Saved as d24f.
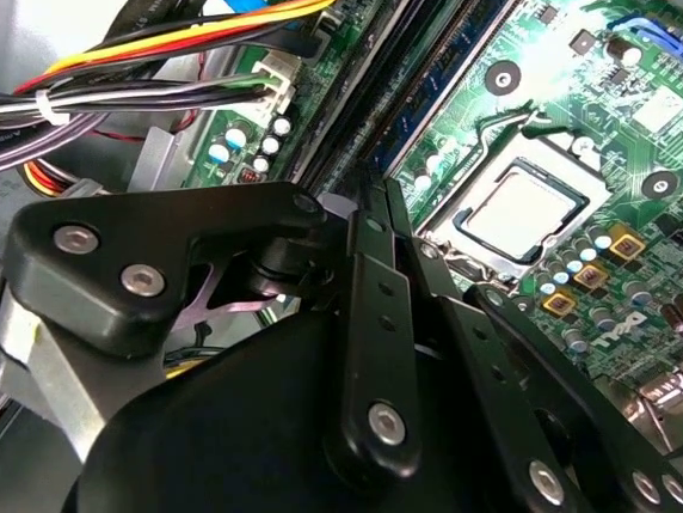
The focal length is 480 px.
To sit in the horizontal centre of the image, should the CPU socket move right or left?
left
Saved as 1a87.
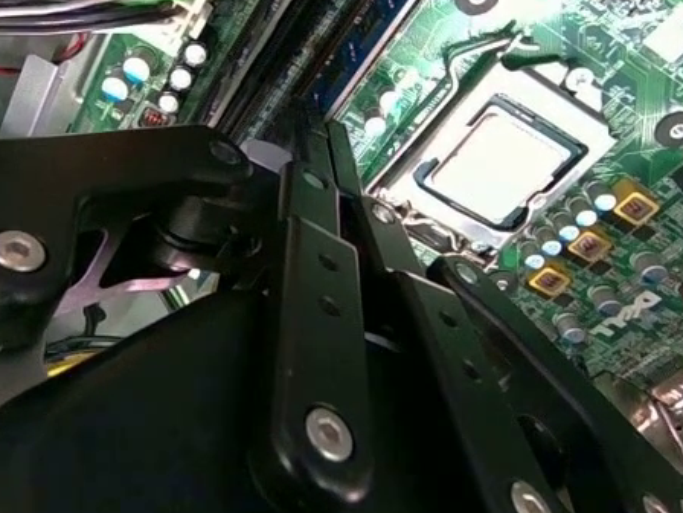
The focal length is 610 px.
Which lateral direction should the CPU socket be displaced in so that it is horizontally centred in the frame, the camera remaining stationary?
left
